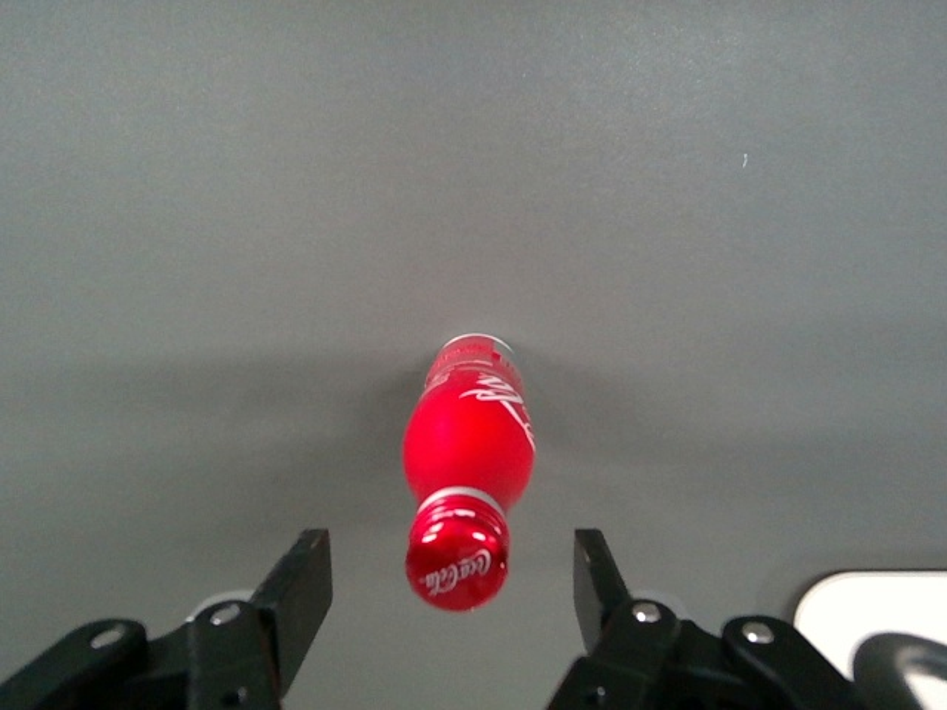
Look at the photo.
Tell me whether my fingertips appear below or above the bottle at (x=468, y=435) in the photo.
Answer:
The fingertips appear below the bottle at (x=468, y=435) in the photo.
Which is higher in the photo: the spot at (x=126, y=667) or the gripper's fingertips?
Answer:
The gripper's fingertips are higher in the photo.
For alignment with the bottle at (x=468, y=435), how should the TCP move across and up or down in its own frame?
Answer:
You'd move 0.2 in right and 0.9 in up.
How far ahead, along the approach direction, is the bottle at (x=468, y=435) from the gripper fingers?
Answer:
The bottle at (x=468, y=435) is 1.2 in ahead.
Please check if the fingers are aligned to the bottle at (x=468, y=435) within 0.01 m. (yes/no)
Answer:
no
